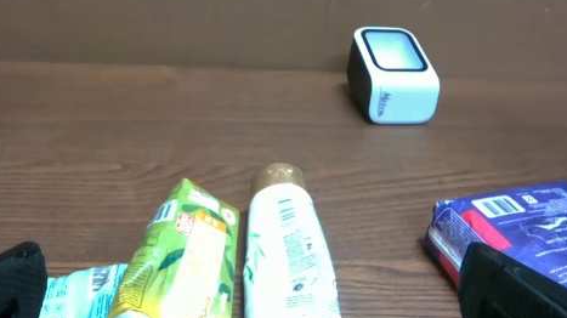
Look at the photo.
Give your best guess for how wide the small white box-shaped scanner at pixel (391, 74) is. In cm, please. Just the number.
11.0
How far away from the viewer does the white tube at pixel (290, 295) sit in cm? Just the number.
23.6
